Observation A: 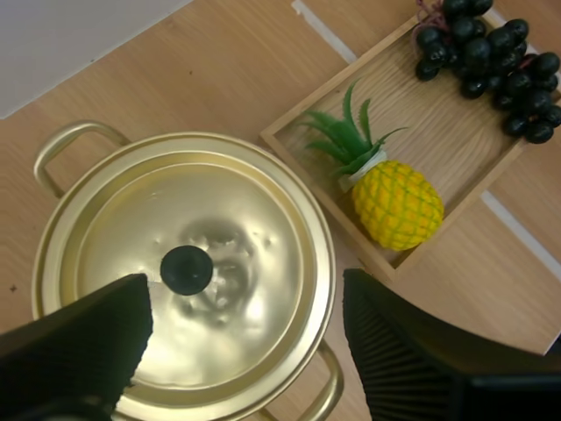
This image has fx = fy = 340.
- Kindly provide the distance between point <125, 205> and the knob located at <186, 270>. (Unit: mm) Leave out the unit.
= 64
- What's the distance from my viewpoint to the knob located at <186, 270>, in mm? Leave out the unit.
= 172
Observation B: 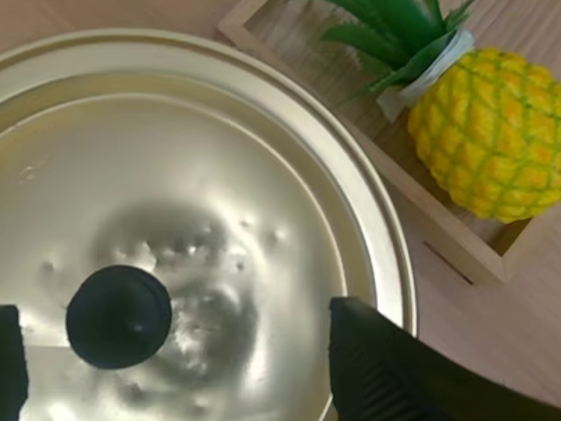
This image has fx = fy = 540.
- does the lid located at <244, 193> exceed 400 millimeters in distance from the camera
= No
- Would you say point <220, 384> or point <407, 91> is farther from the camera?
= point <407, 91>
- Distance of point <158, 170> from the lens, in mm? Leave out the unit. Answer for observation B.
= 160
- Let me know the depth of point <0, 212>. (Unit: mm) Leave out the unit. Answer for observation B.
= 151
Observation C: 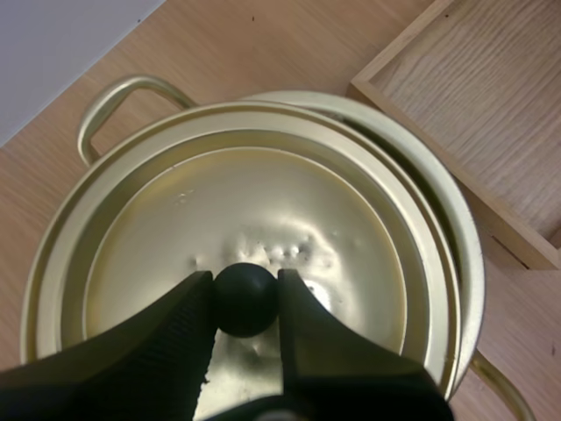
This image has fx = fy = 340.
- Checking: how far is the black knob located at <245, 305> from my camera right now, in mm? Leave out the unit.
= 123
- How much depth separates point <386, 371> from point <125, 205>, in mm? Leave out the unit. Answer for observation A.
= 122
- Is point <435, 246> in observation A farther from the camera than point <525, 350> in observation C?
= Yes
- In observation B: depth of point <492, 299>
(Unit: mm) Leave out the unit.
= 254
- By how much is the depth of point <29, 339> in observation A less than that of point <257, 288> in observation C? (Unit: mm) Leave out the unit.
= 57
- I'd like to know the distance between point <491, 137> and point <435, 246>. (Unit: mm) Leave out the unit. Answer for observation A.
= 121
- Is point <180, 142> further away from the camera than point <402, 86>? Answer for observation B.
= No
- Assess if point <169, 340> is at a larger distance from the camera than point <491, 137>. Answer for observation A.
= No
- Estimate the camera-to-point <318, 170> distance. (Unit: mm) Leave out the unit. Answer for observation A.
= 292
